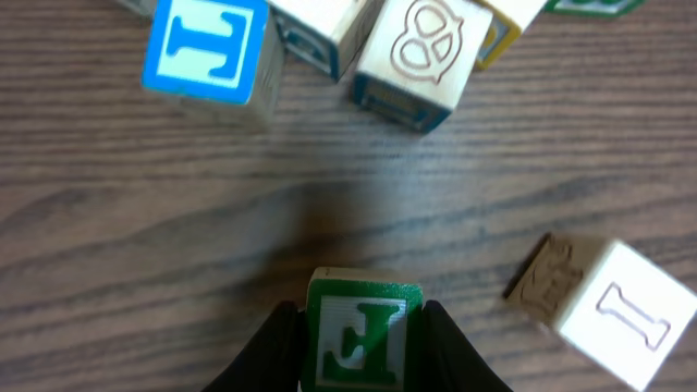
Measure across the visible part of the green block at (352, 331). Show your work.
True size ≈ 2.6 cm
Opposite edges: (309, 328), (421, 337)
Size in pixels = √((421 - 309)² + (337 - 328)²) = 112 px
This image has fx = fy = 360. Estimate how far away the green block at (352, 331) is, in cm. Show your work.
Distance = focal length × true size / size in pixels = 360 × 2.6 / 112 = 8.4 cm
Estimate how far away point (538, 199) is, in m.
0.125
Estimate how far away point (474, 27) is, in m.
0.096
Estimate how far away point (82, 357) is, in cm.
12.0
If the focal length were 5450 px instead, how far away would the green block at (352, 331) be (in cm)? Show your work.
Distance = focal length × true size / size in pixels = 5450 × 2.6 / 112 = 126.5 cm
